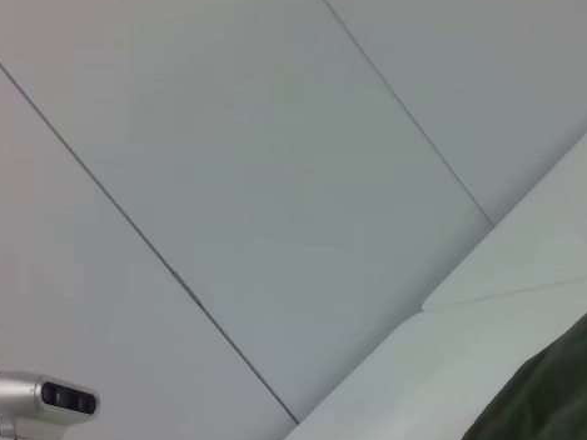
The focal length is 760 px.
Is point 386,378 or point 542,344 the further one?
point 386,378

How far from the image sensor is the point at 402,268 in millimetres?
1003

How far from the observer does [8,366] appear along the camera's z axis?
0.813m

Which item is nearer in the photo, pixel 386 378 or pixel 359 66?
pixel 386 378

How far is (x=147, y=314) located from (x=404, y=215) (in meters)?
0.368

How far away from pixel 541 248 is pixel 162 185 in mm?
441

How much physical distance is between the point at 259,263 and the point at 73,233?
21.9 centimetres

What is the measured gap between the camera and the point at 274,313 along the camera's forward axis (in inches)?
36.42

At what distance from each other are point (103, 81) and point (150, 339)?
308 millimetres

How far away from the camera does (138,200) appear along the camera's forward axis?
2.943ft

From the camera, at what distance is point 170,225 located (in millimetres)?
904

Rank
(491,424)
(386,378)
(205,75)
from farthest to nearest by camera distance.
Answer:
(205,75), (386,378), (491,424)

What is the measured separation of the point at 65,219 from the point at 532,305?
0.512 metres

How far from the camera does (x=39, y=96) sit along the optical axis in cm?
88.6

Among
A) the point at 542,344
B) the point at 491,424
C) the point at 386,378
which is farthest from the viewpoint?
the point at 386,378

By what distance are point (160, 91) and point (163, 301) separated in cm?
25.5

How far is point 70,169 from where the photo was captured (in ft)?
2.887

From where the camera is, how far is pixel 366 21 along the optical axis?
105.0 cm

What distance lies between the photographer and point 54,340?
834 mm

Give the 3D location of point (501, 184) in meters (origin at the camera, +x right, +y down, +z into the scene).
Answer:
(0.299, -0.051, 1.087)

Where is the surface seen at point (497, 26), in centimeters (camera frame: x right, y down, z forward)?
(30.0, -28.4, 112.2)

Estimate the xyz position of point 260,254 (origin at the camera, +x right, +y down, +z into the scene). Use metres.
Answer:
(-0.040, 0.043, 0.935)

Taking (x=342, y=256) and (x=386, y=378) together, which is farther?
(x=342, y=256)
